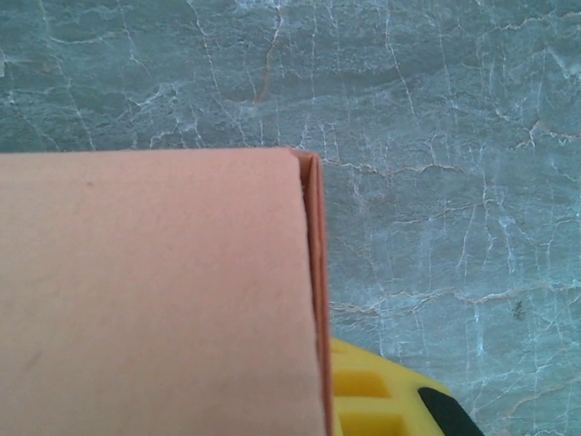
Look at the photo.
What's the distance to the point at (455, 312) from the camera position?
Approximately 5.8 in
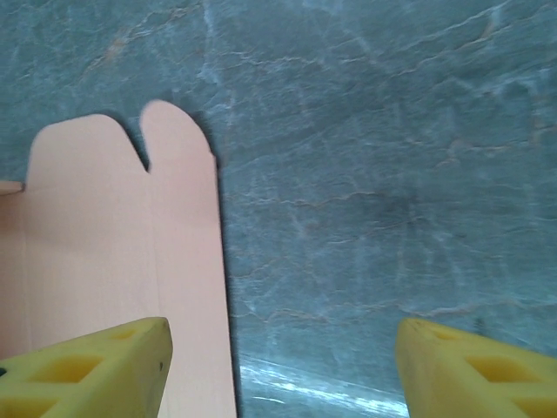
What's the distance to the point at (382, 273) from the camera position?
Approximately 6.1 in
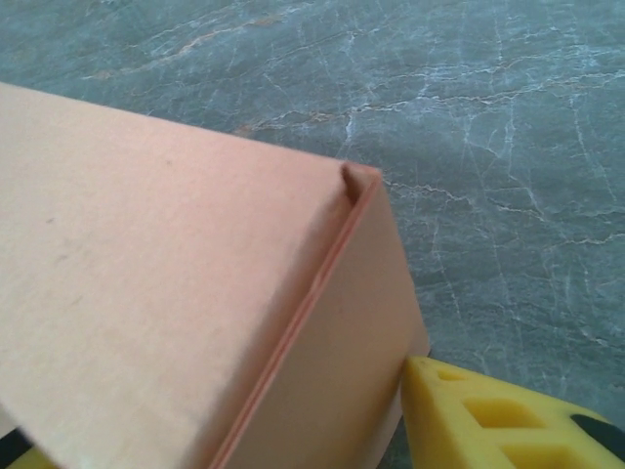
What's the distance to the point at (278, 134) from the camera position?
Approximately 7.8 in
